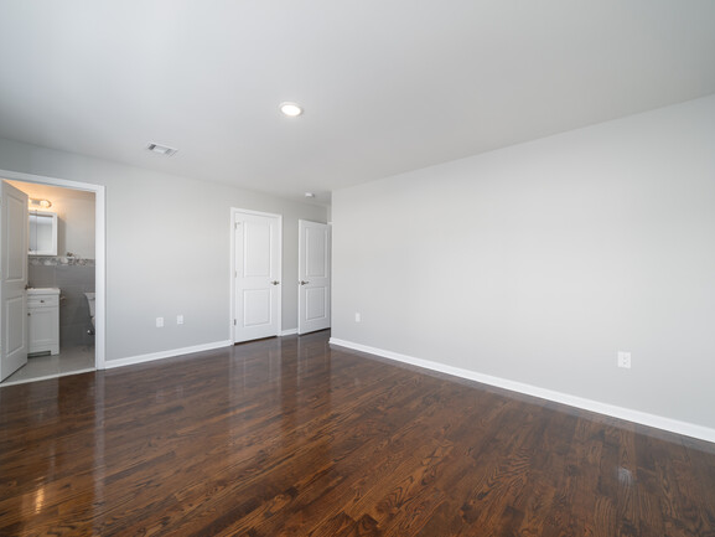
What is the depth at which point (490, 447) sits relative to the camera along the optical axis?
2.05m

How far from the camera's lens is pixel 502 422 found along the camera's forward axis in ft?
7.77

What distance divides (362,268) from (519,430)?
2674 mm

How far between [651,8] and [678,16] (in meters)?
0.18

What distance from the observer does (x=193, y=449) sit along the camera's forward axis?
201 centimetres

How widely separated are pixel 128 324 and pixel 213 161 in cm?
214

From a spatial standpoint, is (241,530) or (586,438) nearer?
(241,530)

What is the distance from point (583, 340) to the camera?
2616 millimetres

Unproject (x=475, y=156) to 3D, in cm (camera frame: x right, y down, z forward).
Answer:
(122, -116, 327)

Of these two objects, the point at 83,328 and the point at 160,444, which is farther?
the point at 83,328

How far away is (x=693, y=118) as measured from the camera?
2186 millimetres

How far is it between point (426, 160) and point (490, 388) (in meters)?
2.43

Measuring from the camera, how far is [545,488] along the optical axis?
5.46 ft

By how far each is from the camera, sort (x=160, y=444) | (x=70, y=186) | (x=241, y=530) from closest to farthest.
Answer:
1. (x=241, y=530)
2. (x=160, y=444)
3. (x=70, y=186)

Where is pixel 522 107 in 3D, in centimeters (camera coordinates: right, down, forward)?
(121, -119, 231)

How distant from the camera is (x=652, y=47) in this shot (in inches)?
66.7

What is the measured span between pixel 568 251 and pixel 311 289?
3891 millimetres

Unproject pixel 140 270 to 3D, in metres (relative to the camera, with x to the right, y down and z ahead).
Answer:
(-2.60, 0.03, 3.83)

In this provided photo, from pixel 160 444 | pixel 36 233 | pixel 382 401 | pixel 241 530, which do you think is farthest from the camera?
pixel 36 233

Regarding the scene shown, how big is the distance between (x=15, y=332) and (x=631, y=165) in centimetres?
597

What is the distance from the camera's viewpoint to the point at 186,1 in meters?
1.45

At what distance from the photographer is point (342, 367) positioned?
364 centimetres

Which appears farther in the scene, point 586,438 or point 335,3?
point 586,438
